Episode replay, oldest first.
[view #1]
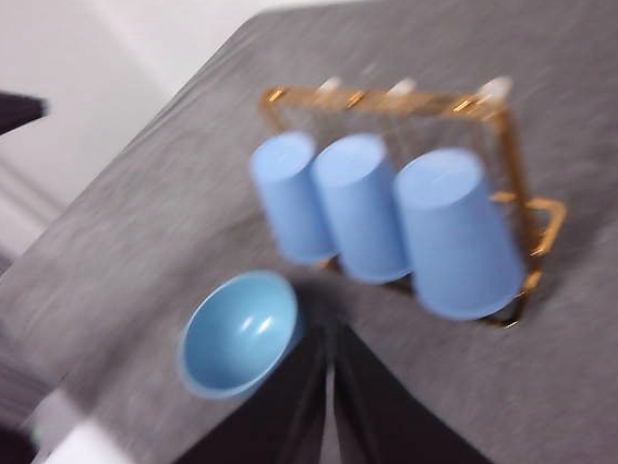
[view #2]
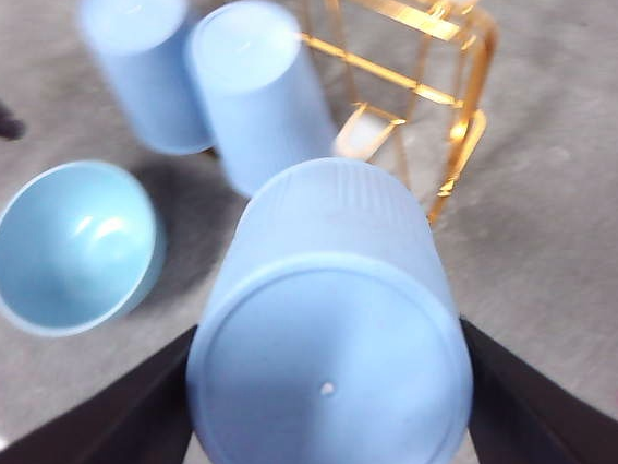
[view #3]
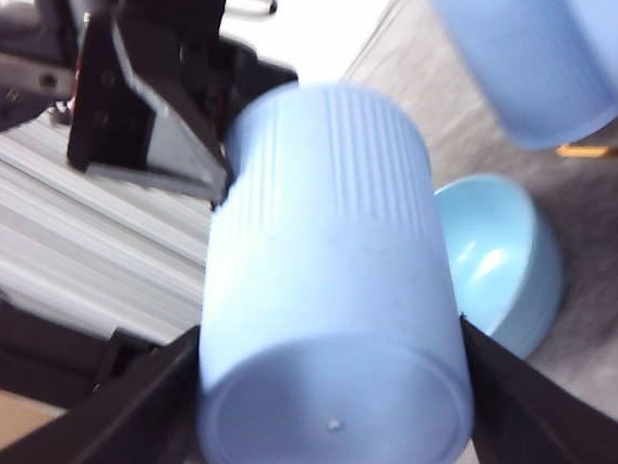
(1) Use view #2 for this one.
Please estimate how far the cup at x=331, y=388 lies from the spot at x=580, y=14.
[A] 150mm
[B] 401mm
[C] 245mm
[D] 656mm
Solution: [B] 401mm
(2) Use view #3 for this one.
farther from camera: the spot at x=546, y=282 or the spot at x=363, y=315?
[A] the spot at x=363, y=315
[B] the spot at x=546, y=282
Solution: [B] the spot at x=546, y=282
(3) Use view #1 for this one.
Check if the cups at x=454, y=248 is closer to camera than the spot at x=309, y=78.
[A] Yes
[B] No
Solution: [A] Yes
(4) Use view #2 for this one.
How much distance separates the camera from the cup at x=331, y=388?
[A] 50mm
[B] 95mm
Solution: [B] 95mm
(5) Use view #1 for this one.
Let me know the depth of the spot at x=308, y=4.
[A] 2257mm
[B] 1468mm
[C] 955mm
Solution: [C] 955mm
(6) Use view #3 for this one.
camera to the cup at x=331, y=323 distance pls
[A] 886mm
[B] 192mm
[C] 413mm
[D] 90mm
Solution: [D] 90mm
